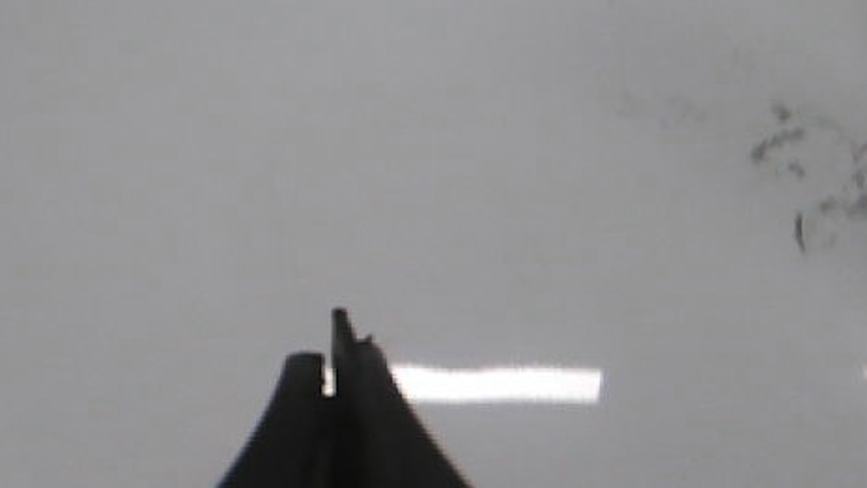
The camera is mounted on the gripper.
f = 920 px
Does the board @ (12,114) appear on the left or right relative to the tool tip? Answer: Left, as far as I can tell.
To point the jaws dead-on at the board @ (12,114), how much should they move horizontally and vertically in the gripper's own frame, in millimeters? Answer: Shift 134 millimeters to the left and 43 millimeters down.
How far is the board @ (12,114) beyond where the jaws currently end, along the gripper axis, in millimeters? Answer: Close to 269 millimeters.
